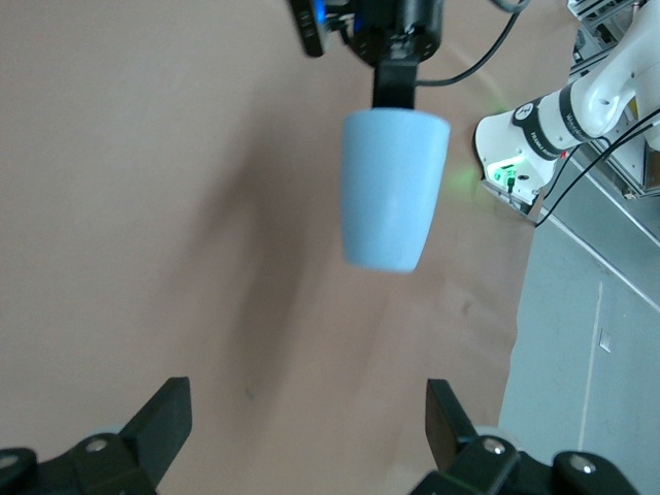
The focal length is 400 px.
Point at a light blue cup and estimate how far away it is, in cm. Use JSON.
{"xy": [395, 146], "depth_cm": 29.2}
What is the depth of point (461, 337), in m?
0.774
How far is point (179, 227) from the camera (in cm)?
53.4
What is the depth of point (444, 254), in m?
0.782
